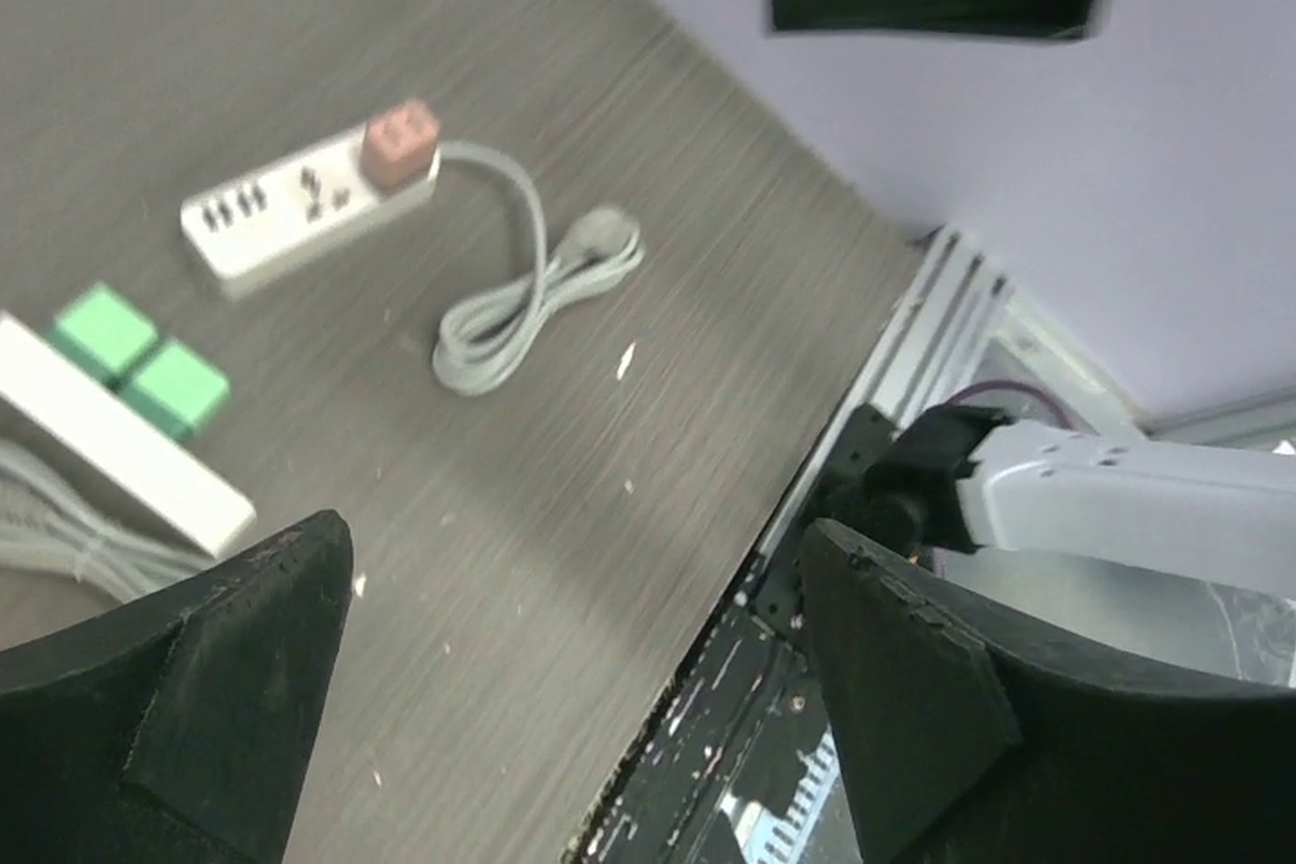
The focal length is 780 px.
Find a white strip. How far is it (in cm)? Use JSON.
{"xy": [4, 354], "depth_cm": 37.4}
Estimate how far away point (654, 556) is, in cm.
52.1
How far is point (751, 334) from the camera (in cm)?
59.5
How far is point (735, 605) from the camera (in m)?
0.53
